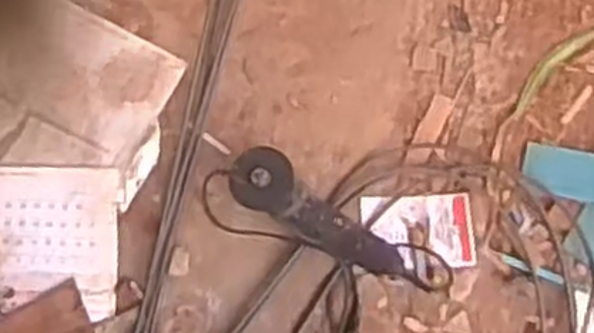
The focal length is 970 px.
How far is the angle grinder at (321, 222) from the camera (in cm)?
147.1
